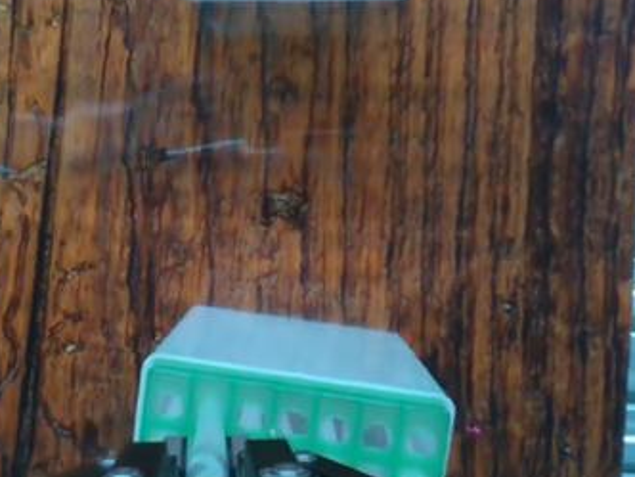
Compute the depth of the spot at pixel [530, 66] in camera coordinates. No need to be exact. About 46 cm from the camera.
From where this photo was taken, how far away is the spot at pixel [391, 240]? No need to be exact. 47 cm from the camera.
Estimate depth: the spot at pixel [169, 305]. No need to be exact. It's 48 cm away.
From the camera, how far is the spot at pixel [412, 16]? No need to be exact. 46 cm from the camera.
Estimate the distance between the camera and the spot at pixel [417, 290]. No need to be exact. Maybe 48 cm.
